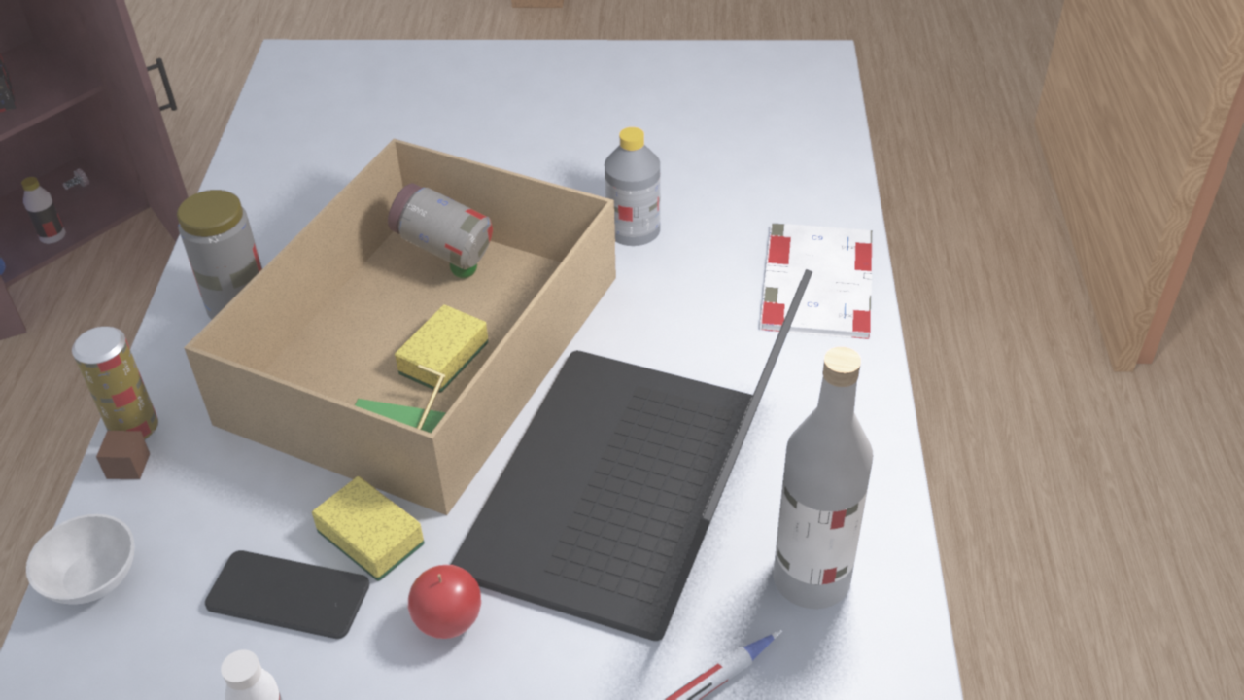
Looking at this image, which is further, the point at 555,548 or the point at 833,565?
the point at 555,548

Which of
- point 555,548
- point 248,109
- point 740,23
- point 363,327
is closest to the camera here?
point 555,548

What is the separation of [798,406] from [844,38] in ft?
6.50

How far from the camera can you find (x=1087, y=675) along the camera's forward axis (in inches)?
76.23

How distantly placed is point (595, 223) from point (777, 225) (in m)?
0.28

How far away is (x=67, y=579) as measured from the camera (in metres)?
1.28

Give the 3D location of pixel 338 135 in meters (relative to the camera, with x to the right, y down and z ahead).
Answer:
(-0.394, -0.298, 1.807)

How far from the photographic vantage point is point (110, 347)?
1.32 m

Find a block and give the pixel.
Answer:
(122, 455)

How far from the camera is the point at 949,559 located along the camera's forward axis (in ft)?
6.85

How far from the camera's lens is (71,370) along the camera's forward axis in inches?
95.80

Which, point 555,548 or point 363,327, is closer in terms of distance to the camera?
point 555,548

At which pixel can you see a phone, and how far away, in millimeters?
[288, 594], 1258 millimeters

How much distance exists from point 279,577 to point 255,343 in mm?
298

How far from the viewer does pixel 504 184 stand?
5.103 ft

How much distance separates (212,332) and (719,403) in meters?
0.55

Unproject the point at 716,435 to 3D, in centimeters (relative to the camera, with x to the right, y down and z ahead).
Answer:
(10.1, 9.1, 138.5)

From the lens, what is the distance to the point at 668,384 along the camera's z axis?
4.724ft

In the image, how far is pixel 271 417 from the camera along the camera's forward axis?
1.36m
